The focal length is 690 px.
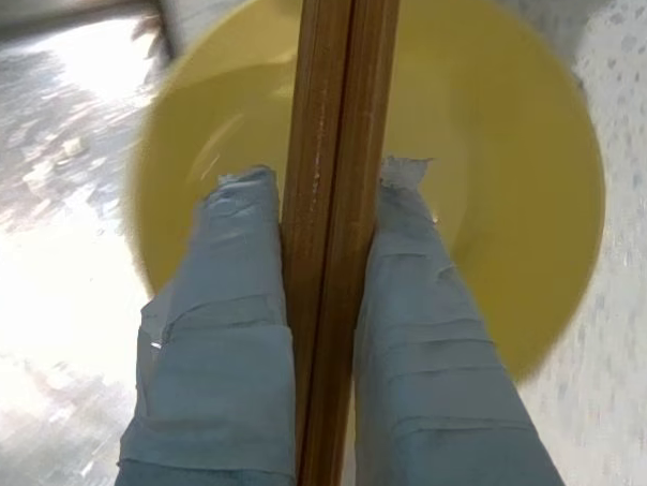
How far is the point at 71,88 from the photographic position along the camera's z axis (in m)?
0.42

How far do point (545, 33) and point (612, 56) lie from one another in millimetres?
23

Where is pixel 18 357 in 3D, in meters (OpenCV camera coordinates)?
(-0.205, 0.077, 0.446)

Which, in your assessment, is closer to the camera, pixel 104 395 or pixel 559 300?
pixel 559 300

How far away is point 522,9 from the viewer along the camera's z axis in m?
0.24

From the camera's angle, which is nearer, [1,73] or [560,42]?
[560,42]

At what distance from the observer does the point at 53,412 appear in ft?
1.48

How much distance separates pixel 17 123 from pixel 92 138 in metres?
0.05

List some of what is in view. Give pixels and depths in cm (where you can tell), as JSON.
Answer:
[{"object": "chopsticks", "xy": [346, 62]}, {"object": "bowl", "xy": [491, 170], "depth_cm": 22.8}]

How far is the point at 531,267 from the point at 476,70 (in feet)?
0.21

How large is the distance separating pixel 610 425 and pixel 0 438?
384 mm

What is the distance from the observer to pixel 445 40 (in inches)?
8.58

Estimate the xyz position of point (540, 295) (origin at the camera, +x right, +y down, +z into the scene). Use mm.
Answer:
(65, 16, 220)

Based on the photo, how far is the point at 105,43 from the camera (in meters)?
0.42

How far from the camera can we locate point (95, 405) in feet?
1.49

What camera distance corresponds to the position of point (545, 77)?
211mm

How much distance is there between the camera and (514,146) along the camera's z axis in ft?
0.73
